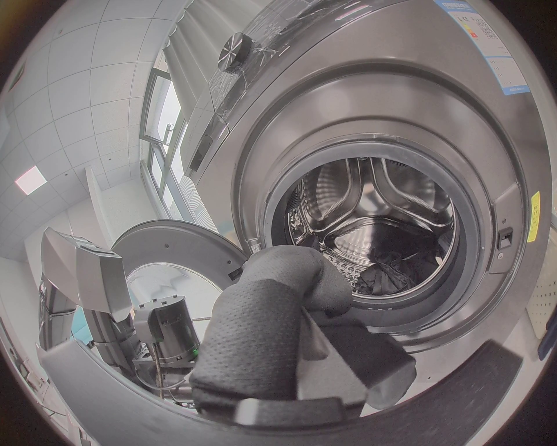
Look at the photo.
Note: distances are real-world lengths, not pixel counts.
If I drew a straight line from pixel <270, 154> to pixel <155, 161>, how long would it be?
Approx. 3429 millimetres
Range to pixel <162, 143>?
Approx. 2032 millimetres
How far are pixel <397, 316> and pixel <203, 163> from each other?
Approx. 473 millimetres
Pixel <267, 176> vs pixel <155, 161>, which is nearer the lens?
Pixel <267, 176>
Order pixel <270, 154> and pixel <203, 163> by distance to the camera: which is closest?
Pixel <270, 154>
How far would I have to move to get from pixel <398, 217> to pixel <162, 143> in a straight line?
Approx. 3212 millimetres
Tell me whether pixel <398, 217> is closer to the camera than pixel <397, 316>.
No
